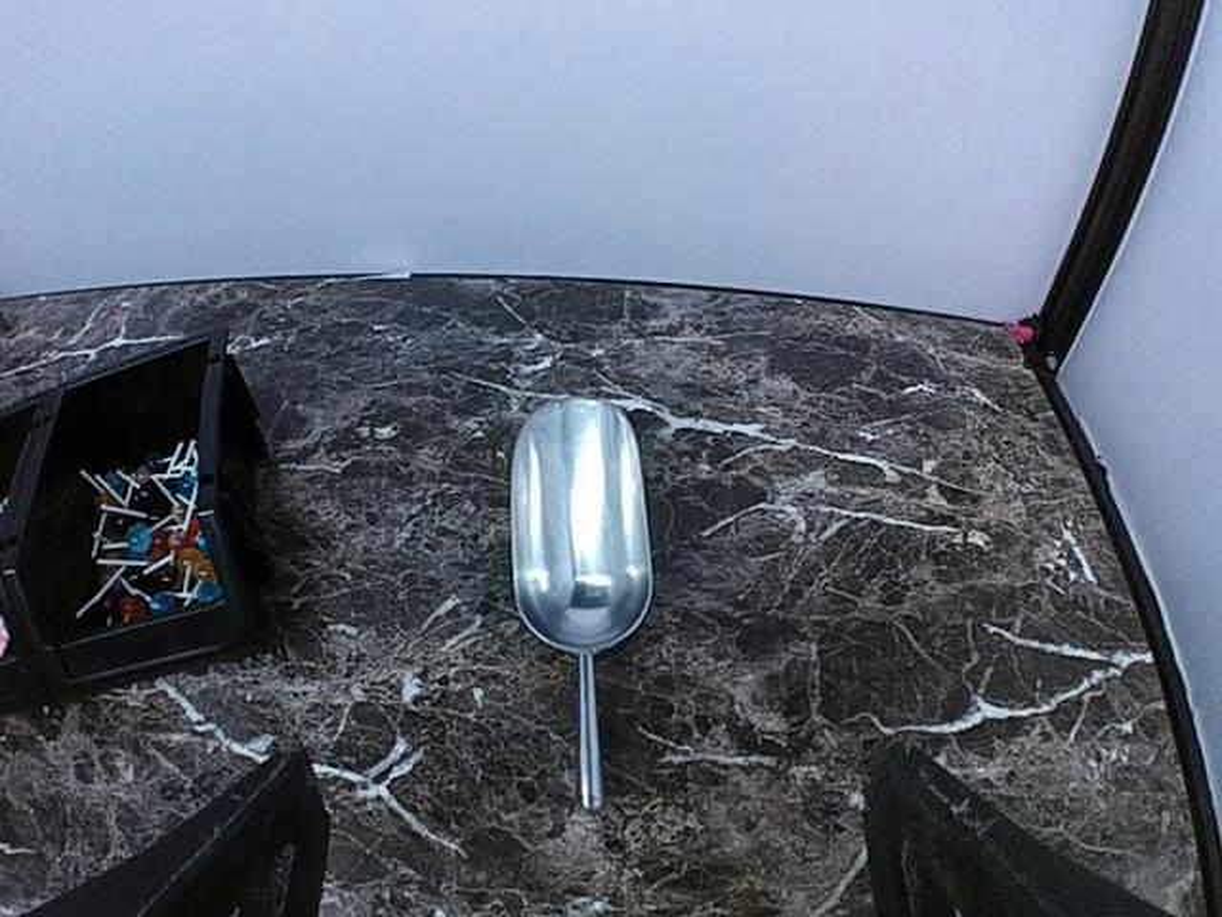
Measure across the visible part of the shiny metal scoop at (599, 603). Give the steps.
Actual size ≈ 5.4 cm
Edge pixels: (517, 608), (649, 600)
Apparent size = √((649 - 517)² + (608 - 600)²) = 132 px
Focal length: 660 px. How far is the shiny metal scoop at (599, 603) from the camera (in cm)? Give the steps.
Distance from the camera = focal length · actual size / apparent size = 660 · 5.4 / 132 = 27.0 cm
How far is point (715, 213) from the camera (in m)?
0.465
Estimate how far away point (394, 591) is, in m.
0.303
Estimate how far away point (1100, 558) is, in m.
0.304
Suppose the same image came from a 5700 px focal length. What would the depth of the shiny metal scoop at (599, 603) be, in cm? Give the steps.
Distance from the camera = focal length · actual size / apparent size = 5700 · 5.4 / 132 = 233.2 cm
